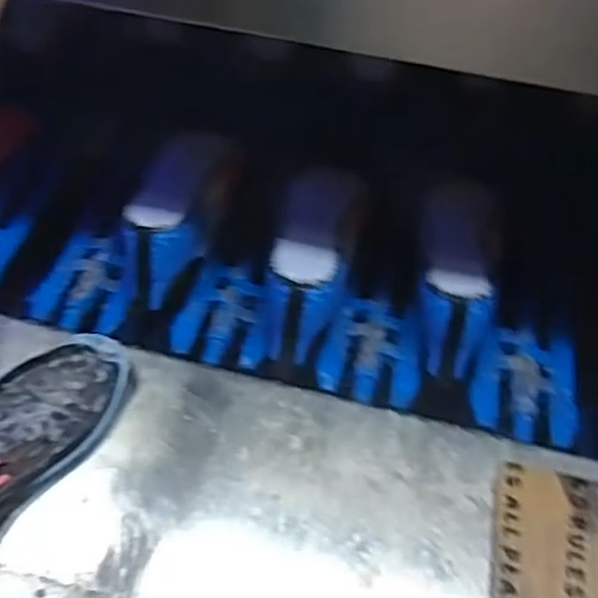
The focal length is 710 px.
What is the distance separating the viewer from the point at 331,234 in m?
0.671

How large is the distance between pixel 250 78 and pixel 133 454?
51.0cm

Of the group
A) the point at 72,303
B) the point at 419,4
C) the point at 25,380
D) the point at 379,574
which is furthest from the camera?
the point at 419,4

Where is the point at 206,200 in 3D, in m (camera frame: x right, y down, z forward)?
(-0.095, -0.102, 0.727)

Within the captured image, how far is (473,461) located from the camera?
590mm

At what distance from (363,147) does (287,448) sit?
1.364ft

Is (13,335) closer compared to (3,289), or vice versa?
(13,335)

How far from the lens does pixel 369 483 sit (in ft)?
1.859

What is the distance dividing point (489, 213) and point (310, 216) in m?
0.184

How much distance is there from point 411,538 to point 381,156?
459 mm

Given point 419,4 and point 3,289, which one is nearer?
point 3,289

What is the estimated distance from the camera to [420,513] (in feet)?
1.842

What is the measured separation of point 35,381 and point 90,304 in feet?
0.408

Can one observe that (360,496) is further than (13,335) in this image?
No

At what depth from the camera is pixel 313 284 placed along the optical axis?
0.610m

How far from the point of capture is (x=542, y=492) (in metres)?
0.567

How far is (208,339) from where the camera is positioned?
67.7 cm

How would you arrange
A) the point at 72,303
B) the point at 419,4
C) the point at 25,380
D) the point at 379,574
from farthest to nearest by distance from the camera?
the point at 419,4 > the point at 72,303 > the point at 25,380 > the point at 379,574

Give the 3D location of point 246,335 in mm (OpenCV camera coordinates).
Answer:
(-51, 34, 690)

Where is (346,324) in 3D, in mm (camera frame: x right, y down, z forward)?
(46, 24, 707)

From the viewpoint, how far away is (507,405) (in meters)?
0.659

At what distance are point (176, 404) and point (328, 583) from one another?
18.1 cm

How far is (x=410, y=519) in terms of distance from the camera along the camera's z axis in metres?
0.557
